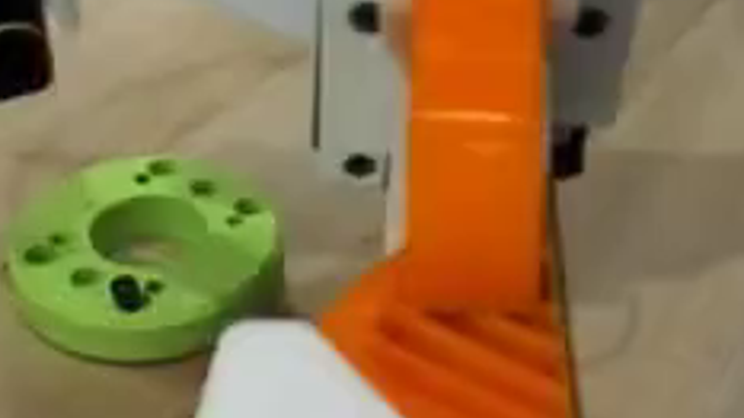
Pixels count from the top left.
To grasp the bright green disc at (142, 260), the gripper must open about 8.7cm.
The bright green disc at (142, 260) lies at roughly 40.4cm from the camera.
